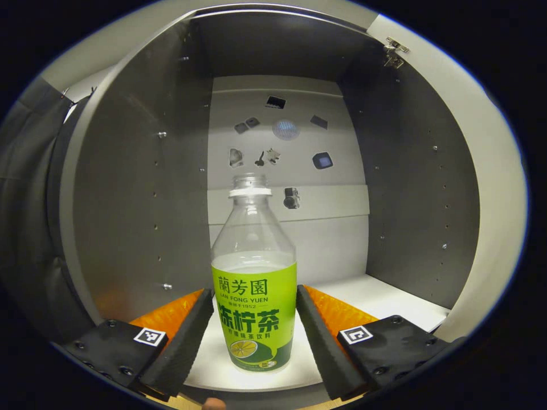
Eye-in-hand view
Roughly how far is the spot at (269, 158) from the spot at (116, 221) in the actual scene? I need it in centimeters. No need to be exact.
about 33 centimetres
Length of the straight line joining the cabinet at (379, 302) and the pale back panel at (323, 228)? I need it in centimeters. No need to be exact.
about 21 centimetres
How much distance separates the camera from the spot at (115, 110)? I need it in centimeters. No need to be exact.
about 7 centimetres
what is distance of the pale back panel at (323, 228) to the camera
I need it in centimeters. No need to be exact.
about 36 centimetres
Find the distance between the cabinet at (379, 302) and the camera. I need it in centimeters. No need to be exact.
about 24 centimetres
From where this photo was taken, how far away is the spot at (215, 340)? I need it in centimeters. No need to be exact.
about 17 centimetres
how far is it the spot at (215, 340) to the spot at (191, 326)
I need it in centimeters. No need to be exact.
about 16 centimetres
